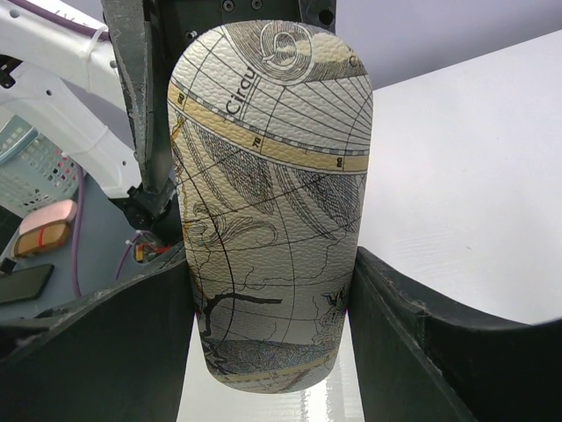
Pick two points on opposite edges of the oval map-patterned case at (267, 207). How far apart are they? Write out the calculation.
Real size ≈ 5.4 cm
Edges: (180, 207), (361, 207)
Apparent size = 361 − 180 = 181 px
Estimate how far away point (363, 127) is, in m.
0.097
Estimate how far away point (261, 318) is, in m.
0.114
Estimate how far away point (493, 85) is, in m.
0.544
